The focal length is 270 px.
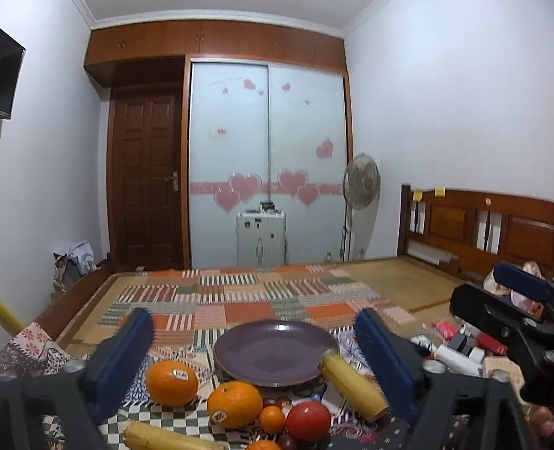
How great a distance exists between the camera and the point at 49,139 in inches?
52.76

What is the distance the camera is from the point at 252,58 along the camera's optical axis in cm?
211.6

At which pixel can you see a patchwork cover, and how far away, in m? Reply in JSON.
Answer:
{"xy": [255, 300], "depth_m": 1.072}

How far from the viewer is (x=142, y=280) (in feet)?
4.037

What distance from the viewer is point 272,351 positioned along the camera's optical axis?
40.2 cm

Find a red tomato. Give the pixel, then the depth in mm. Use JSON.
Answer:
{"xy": [308, 420], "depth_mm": 215}

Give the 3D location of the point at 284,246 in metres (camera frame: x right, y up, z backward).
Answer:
(0.060, -0.164, -2.025)

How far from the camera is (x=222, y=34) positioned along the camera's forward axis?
2007 mm

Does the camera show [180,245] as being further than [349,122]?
Yes

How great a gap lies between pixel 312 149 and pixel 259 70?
898 millimetres

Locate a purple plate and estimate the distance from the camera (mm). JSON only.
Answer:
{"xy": [277, 350], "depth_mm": 403}

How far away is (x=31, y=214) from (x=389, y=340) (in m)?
1.935

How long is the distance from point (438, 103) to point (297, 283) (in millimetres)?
1432

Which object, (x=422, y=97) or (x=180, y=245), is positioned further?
(x=180, y=245)

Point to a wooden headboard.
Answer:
(494, 231)

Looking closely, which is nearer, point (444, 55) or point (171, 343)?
point (171, 343)

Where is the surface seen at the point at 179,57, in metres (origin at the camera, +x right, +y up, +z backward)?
(-0.847, 1.540, -1.968)

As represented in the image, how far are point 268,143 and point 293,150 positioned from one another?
23.1cm

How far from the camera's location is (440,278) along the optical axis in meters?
1.325

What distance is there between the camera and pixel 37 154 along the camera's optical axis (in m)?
1.209

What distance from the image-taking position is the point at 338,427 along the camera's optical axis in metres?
0.239
